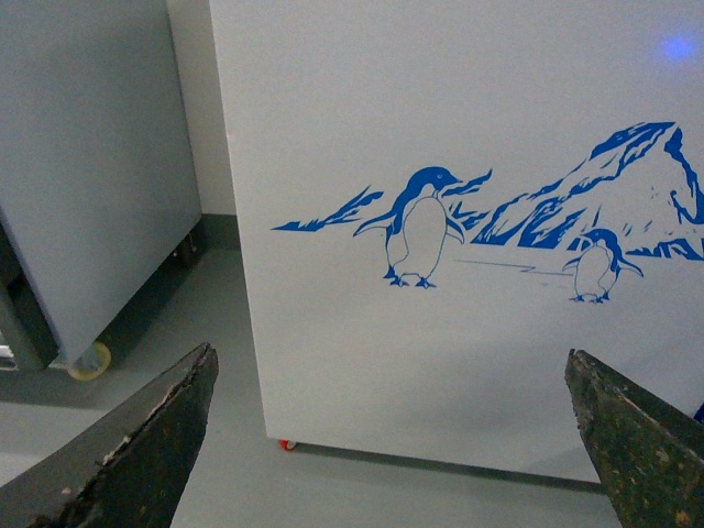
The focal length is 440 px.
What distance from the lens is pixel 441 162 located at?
0.362m

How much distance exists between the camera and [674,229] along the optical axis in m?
0.362

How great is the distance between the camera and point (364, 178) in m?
0.379

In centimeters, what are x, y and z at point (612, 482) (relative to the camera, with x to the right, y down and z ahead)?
(5.1, 4.2, 8.5)

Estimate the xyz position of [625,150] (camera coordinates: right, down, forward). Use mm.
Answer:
(212, -93, 338)

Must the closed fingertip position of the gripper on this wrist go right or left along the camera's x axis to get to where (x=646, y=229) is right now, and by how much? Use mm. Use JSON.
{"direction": "right", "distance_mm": 238}

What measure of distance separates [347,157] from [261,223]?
0.106 m

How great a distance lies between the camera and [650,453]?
0.243 feet

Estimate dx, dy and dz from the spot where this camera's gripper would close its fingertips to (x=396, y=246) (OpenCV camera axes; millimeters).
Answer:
(32, -43, 304)

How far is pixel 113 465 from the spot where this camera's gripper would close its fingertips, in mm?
58

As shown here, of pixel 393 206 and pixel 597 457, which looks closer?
pixel 597 457

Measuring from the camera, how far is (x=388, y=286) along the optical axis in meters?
0.429

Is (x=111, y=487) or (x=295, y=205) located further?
(x=295, y=205)

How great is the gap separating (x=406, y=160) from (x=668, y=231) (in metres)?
0.227

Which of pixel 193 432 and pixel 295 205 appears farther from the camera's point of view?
pixel 295 205

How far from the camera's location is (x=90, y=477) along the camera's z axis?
0.061m

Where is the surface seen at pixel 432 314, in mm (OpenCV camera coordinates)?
(81, 44, 439)

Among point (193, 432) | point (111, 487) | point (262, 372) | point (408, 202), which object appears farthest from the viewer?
point (262, 372)

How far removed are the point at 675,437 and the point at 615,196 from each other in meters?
0.341

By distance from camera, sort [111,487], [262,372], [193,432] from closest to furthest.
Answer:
[111,487] → [193,432] → [262,372]

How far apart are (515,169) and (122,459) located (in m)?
0.354

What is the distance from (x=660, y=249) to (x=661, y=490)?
0.372 metres

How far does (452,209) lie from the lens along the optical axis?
1.249 feet

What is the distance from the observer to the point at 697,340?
1.362 feet

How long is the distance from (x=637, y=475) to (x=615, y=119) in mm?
328

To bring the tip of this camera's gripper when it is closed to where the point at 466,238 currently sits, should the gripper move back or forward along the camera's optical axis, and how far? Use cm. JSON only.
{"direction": "forward", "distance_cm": 29.0}

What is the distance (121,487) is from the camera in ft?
0.215
